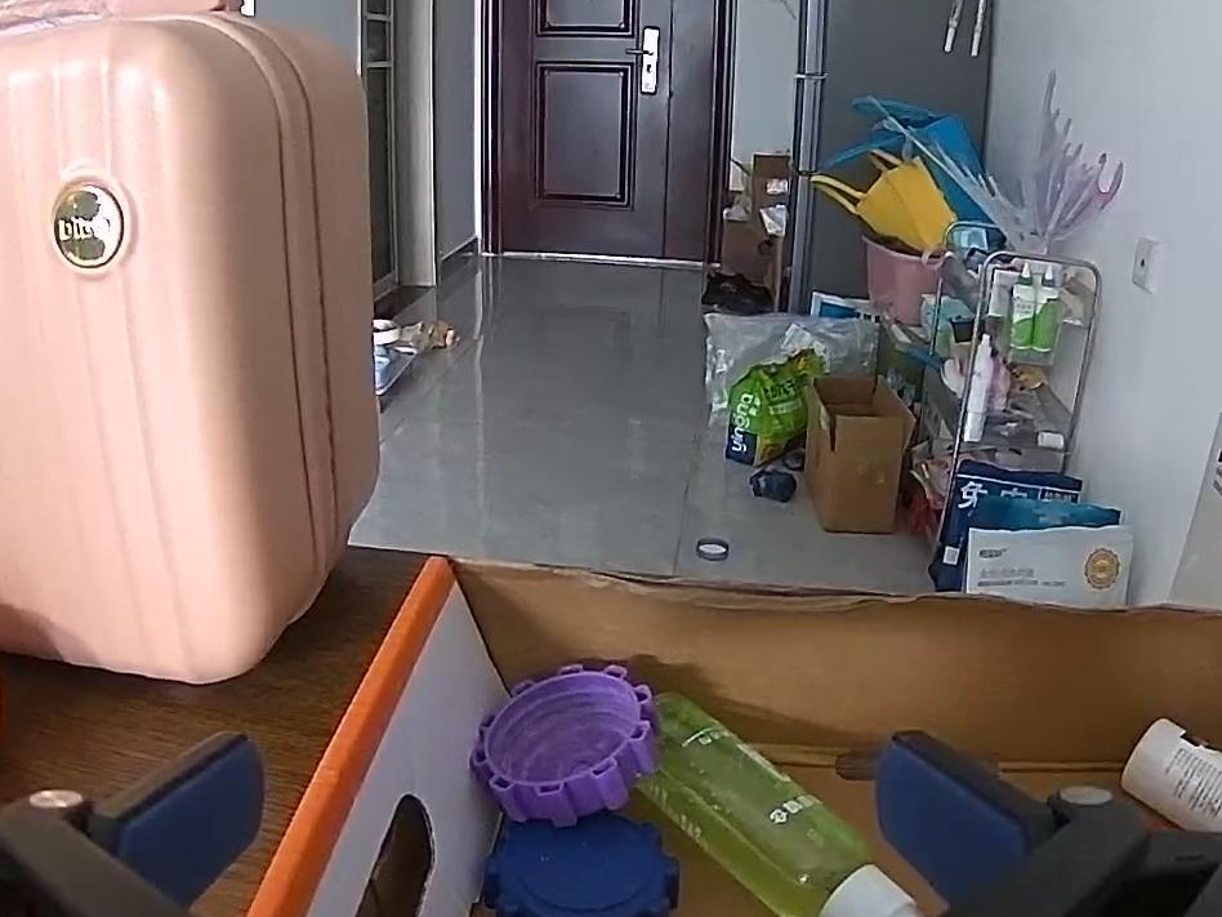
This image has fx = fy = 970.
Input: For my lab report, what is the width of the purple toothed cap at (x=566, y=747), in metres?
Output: about 0.053 metres
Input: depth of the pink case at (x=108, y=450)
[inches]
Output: about 11.0 inches
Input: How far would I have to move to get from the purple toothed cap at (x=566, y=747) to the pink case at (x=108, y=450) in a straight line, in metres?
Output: about 0.169 metres
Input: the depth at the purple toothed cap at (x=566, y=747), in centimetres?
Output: about 26.5 centimetres
